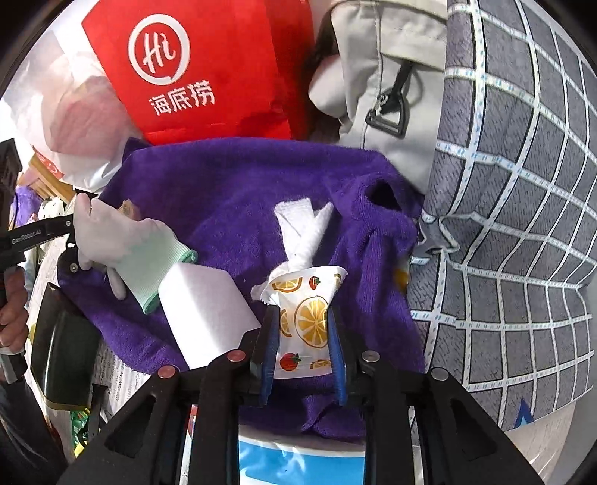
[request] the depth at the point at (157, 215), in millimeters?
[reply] 214 mm
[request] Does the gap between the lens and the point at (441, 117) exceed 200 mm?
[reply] no
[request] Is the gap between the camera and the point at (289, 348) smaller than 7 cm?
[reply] no
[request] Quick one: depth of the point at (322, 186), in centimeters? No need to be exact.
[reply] 19 cm
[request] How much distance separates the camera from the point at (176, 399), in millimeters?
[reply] 53 mm
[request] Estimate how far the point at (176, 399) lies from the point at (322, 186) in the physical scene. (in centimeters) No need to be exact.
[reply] 18 cm
